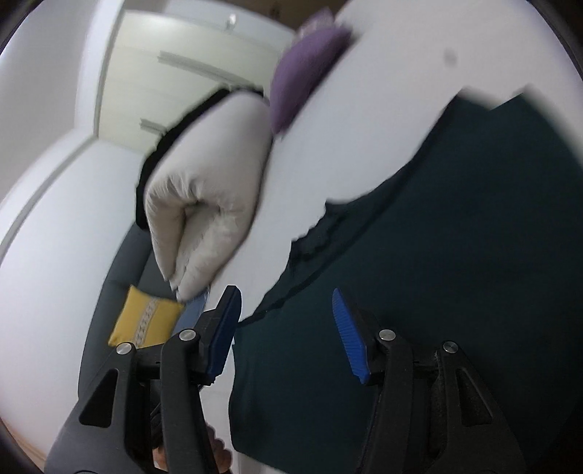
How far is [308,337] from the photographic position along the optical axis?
0.717 ft

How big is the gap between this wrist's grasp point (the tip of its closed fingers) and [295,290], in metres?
0.15

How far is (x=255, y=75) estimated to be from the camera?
1.70 m

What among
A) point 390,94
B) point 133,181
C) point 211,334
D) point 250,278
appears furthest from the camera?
point 133,181

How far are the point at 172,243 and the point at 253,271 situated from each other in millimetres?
480

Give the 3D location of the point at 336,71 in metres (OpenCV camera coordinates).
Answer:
(0.134, -0.446, 0.473)

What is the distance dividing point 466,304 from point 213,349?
5.26 inches

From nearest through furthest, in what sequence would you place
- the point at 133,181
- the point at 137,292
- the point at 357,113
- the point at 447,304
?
1. the point at 447,304
2. the point at 357,113
3. the point at 137,292
4. the point at 133,181

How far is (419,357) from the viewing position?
6.6 centimetres

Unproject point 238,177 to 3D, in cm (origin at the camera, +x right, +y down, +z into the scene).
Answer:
(-12.0, -15.4, 54.8)

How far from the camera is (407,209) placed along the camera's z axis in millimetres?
166

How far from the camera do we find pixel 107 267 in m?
1.38

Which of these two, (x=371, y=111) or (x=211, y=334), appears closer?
(x=211, y=334)

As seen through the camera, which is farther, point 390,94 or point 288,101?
point 288,101

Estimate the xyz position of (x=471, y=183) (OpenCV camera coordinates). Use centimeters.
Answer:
(12.7, -3.8, 11.3)

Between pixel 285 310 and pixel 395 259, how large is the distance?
0.16 metres

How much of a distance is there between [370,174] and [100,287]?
1.87m

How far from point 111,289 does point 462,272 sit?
5.819 ft

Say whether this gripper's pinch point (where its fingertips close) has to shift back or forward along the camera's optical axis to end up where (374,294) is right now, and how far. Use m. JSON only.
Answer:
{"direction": "forward", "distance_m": 0.039}

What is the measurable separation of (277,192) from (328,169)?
0.695 ft

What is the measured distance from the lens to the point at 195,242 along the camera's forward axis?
2.530ft

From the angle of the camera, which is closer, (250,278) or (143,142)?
(250,278)

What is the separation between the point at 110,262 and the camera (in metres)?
1.41

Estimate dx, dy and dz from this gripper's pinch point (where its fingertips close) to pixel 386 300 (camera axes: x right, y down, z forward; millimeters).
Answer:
(75, 10, 26)

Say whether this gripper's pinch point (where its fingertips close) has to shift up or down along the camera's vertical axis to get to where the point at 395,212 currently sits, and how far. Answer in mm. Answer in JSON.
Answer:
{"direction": "up", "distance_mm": 60}

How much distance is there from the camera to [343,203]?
0.25 m

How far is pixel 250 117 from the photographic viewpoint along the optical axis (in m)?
0.75
